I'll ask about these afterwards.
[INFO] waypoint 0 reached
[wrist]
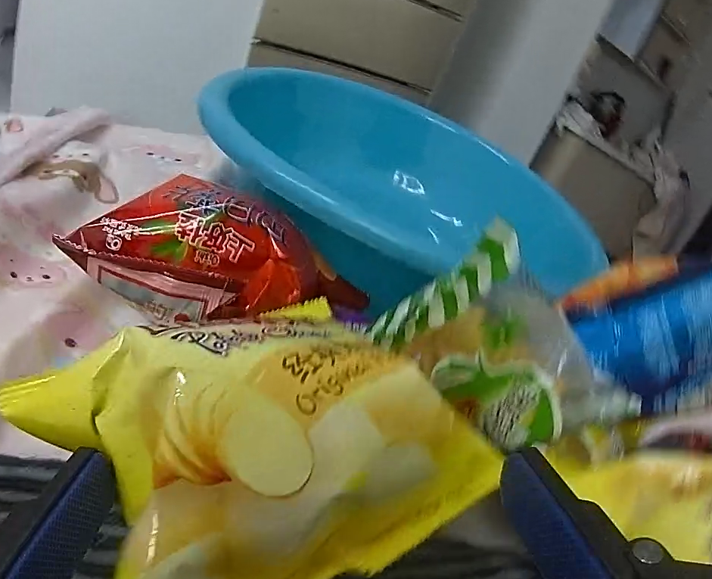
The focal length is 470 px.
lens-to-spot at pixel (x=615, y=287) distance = 208 mm
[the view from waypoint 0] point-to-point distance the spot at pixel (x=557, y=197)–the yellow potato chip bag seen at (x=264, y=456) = 427 mm
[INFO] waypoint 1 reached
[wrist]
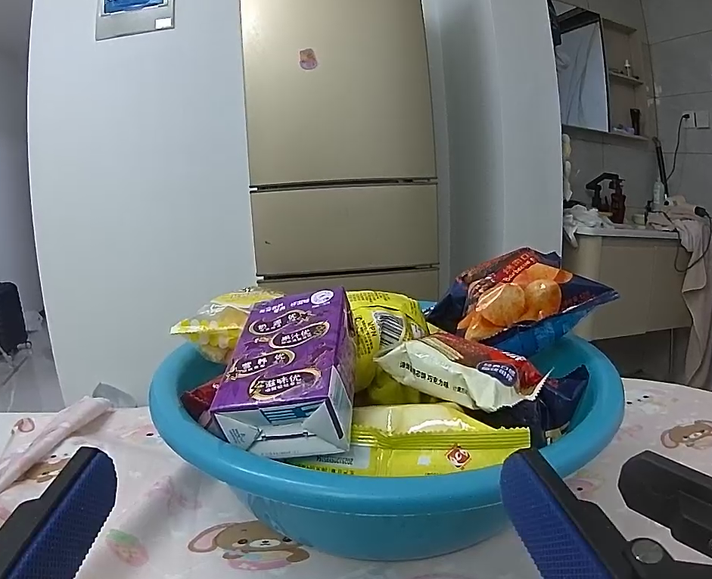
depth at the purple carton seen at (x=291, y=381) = 224 mm
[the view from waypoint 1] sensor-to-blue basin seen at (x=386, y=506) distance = 183 mm
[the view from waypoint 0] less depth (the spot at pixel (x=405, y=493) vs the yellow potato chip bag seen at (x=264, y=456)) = the yellow potato chip bag seen at (x=264, y=456)
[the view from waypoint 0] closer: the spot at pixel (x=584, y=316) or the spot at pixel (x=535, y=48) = the spot at pixel (x=584, y=316)
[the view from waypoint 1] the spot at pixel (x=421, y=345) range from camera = 283 mm
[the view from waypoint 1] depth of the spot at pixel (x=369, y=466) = 239 mm
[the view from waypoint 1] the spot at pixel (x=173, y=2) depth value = 1498 mm
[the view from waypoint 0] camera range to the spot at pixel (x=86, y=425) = 102 mm
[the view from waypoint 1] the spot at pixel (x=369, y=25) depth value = 1183 mm
